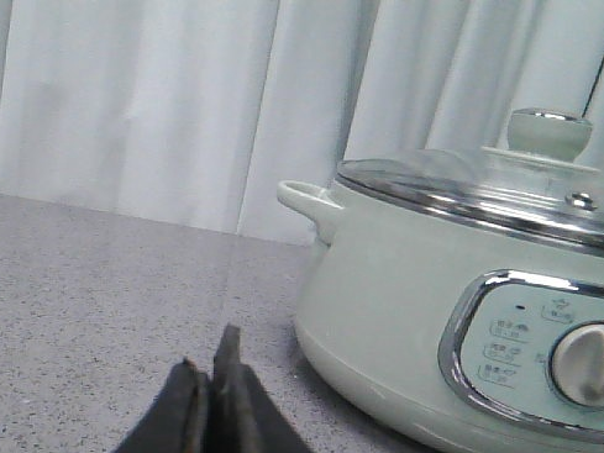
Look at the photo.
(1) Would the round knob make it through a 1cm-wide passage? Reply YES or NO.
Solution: NO
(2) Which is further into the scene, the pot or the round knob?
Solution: the round knob
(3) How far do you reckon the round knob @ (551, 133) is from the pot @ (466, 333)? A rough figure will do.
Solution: about 15cm
